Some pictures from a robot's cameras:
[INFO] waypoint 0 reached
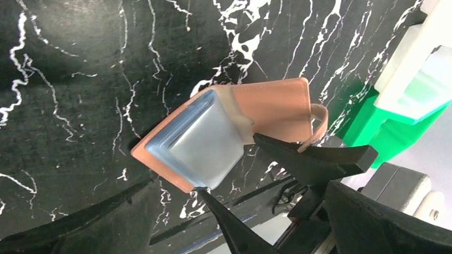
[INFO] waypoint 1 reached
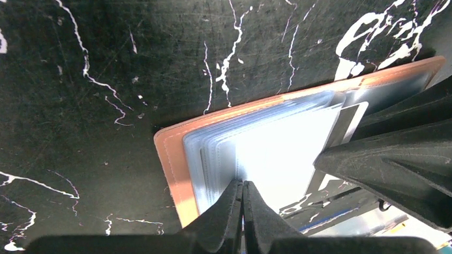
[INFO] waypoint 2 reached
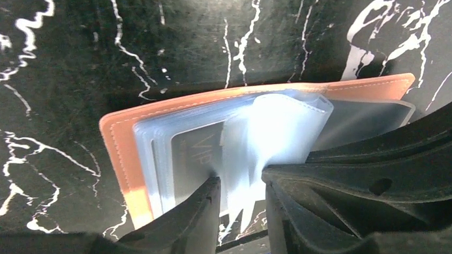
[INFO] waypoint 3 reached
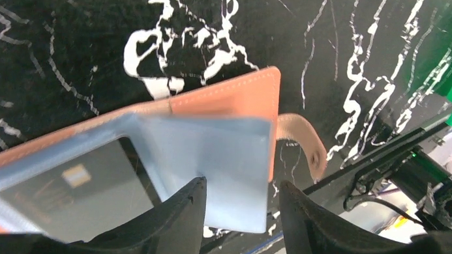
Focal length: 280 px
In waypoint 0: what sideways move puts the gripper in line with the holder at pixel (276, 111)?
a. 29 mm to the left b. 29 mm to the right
b
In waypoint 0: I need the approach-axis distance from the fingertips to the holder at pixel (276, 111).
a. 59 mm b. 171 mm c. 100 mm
c
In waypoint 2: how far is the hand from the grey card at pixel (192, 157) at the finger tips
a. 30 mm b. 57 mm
a
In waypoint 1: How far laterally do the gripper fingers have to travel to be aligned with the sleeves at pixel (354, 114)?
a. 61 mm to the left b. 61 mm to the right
b
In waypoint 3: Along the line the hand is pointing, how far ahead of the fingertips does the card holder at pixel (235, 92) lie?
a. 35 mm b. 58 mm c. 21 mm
a
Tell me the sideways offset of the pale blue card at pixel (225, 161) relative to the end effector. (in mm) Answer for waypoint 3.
8 mm to the left.
